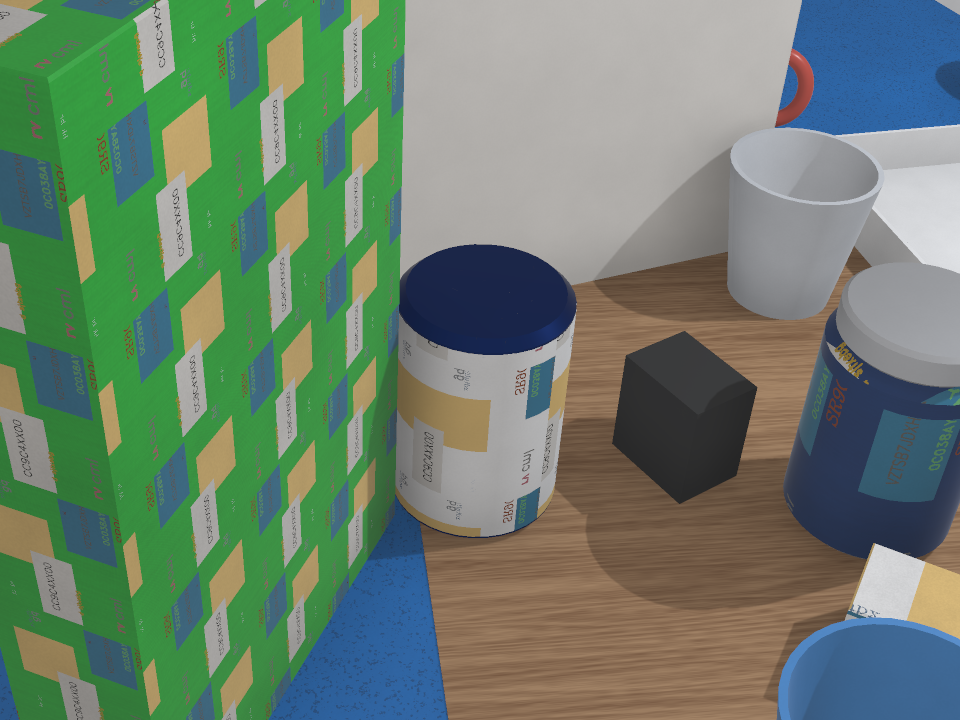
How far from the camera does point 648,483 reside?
615mm

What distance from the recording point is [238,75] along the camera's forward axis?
13.59 inches

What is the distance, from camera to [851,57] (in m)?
0.992

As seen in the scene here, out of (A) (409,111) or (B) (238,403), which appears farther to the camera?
(A) (409,111)

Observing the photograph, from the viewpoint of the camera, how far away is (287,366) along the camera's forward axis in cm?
42.8

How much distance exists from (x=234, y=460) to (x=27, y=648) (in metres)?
0.084

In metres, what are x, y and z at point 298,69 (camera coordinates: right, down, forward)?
(-0.052, -0.083, 0.378)

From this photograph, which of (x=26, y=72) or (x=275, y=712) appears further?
(x=275, y=712)

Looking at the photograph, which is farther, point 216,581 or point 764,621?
point 764,621

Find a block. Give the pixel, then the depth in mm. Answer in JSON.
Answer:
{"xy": [683, 415], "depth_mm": 581}

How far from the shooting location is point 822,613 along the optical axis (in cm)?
55.8

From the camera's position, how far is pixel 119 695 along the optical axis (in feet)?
1.306

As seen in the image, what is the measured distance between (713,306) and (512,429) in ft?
0.749

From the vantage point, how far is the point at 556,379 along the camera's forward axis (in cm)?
54.0

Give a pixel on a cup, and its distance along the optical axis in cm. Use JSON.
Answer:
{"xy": [790, 233], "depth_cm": 67.9}

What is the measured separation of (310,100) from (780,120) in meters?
0.530

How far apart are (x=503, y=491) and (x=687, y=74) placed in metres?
0.255

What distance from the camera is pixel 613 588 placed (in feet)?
1.847

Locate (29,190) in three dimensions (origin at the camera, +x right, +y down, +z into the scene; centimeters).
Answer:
(-9.8, -3.7, 28.9)
